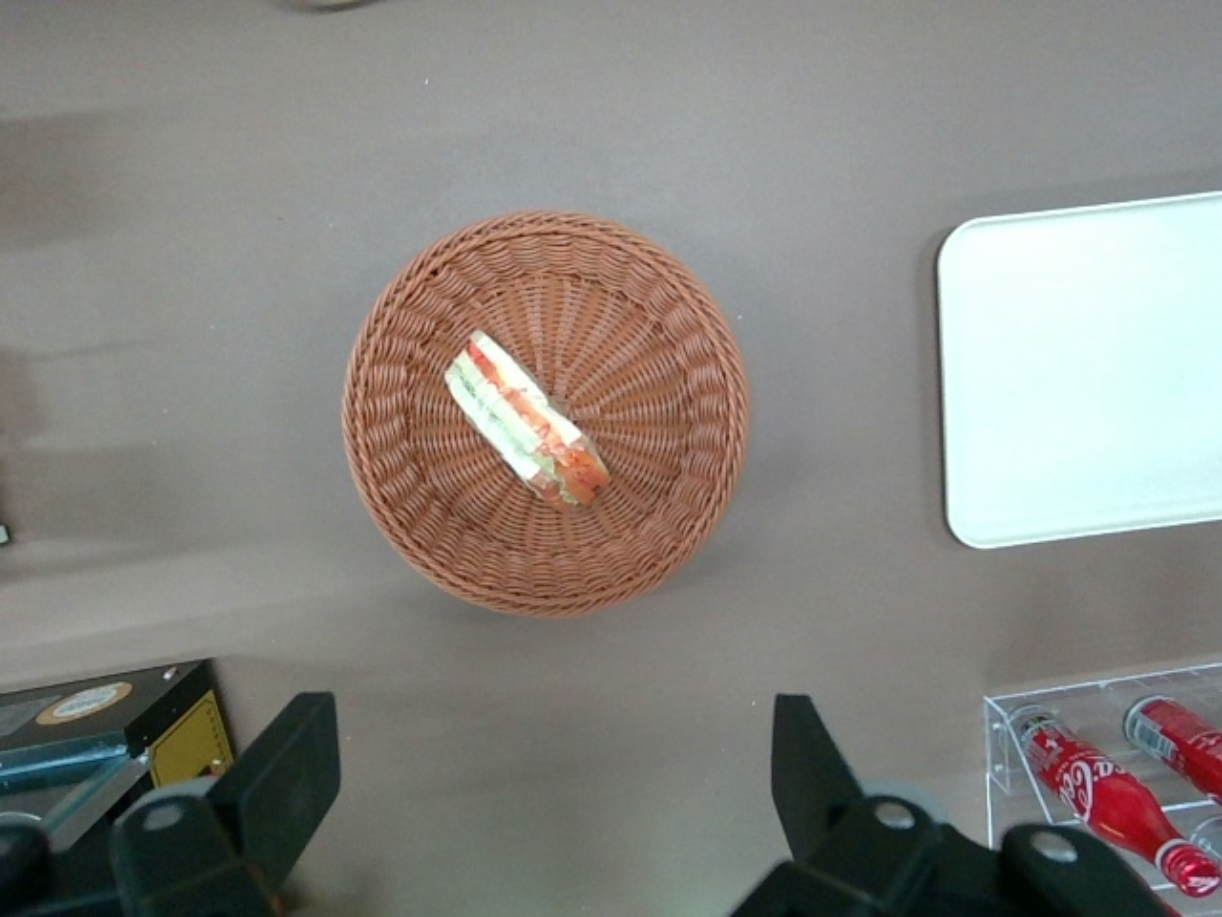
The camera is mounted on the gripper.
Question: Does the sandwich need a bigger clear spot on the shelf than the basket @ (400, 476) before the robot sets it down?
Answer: No

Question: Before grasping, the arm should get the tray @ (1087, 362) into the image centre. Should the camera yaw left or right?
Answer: Right

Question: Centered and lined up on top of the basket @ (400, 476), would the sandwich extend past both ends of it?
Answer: No

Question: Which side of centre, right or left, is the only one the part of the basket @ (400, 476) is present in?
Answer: Left

